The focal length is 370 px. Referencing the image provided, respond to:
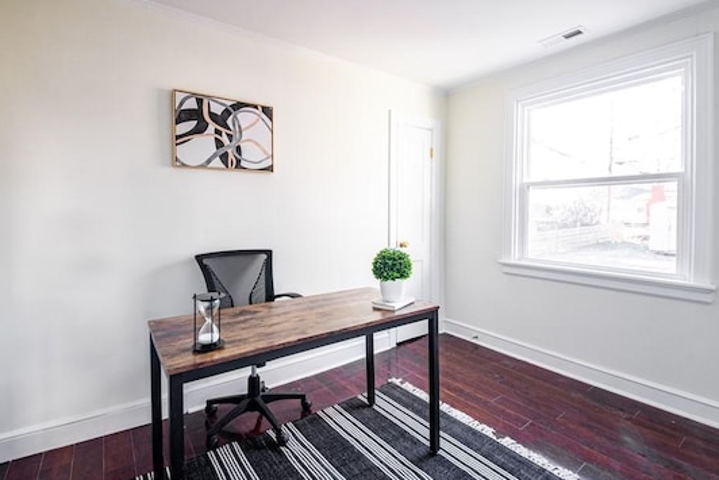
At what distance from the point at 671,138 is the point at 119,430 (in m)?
3.91

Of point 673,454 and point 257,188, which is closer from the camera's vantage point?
point 673,454

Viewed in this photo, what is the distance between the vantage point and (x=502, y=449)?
78.2 inches

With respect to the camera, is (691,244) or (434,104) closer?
(691,244)

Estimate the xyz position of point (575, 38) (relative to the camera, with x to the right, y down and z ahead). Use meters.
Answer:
(1.56, -1.46, 2.62)

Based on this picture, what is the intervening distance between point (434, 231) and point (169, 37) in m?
2.73

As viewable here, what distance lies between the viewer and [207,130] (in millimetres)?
2447

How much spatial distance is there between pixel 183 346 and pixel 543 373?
2.69m

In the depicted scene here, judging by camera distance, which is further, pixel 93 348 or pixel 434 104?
pixel 434 104

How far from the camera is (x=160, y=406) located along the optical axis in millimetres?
1706

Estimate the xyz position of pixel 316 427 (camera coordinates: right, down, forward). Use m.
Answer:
(-0.25, 1.11, 2.22)

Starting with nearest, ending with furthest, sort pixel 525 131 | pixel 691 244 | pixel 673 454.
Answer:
pixel 673 454 → pixel 691 244 → pixel 525 131

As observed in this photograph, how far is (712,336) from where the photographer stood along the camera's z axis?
7.20 ft

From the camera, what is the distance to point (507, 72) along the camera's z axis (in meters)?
3.26

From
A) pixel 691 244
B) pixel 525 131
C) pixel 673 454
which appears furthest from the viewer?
pixel 525 131

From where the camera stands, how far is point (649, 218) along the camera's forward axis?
2.50m

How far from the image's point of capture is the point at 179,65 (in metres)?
2.37

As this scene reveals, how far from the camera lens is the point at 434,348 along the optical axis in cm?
191

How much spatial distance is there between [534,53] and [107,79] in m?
2.98

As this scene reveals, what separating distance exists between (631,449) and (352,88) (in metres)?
3.09

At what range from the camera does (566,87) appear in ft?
9.40

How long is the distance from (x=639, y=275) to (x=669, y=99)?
1192 millimetres

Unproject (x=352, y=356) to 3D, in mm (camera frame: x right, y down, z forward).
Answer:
(-57, 992, 3196)
